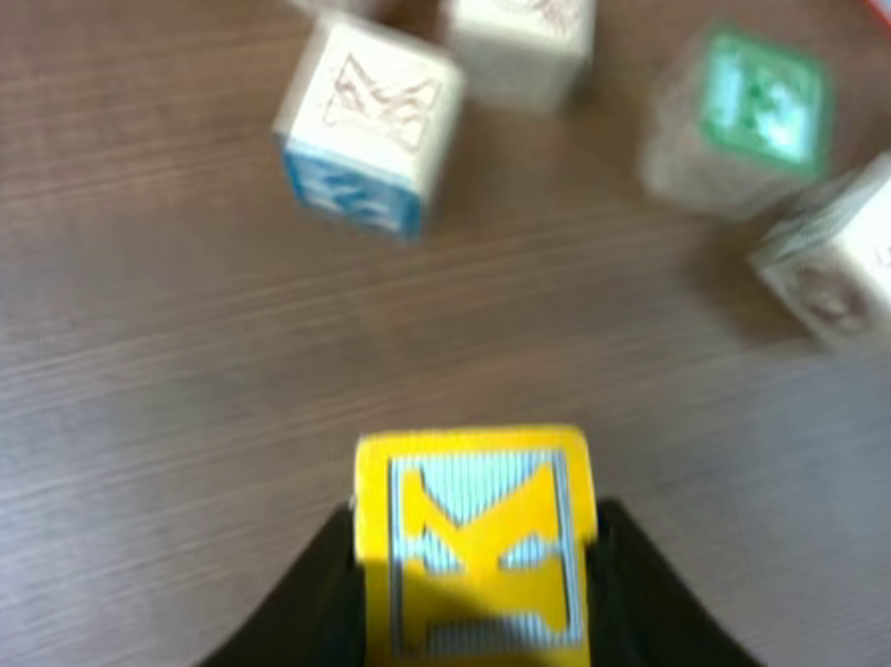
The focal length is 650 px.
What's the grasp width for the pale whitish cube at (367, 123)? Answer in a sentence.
The pale whitish cube at (367, 123) has a width of 34 mm.
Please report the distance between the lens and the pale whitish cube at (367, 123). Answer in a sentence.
In this image, the depth of the pale whitish cube at (367, 123) is roughly 132 mm.
